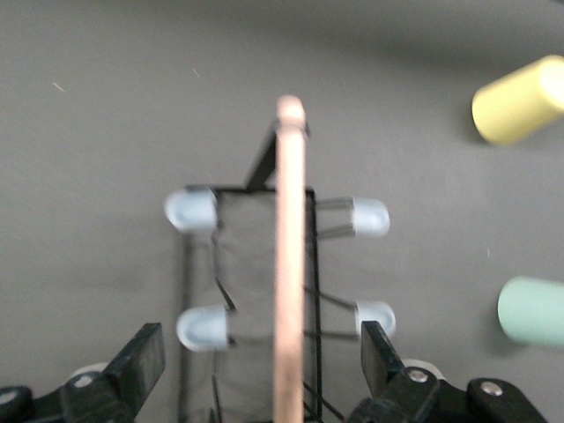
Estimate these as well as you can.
Q1. fingertips—the mint green cup distance, in mm? Just the number.
A1. 341

